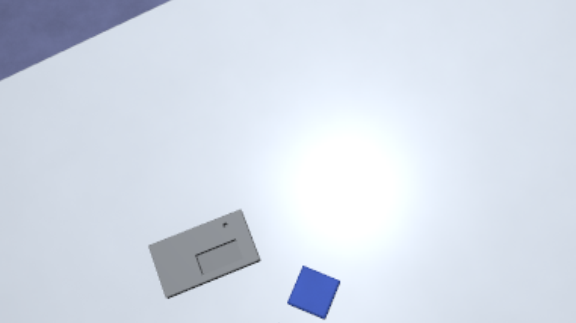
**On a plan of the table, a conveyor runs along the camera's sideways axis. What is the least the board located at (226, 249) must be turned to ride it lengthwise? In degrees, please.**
21

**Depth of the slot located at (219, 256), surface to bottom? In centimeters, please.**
0.7

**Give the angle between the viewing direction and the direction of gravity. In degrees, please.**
16

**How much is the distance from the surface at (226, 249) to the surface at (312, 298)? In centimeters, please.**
8.9

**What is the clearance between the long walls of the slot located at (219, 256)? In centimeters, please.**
1.8

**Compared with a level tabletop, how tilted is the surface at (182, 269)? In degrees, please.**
0

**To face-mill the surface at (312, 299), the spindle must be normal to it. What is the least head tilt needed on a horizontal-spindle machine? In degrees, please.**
90

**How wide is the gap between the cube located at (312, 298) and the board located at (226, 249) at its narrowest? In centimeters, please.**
3.6

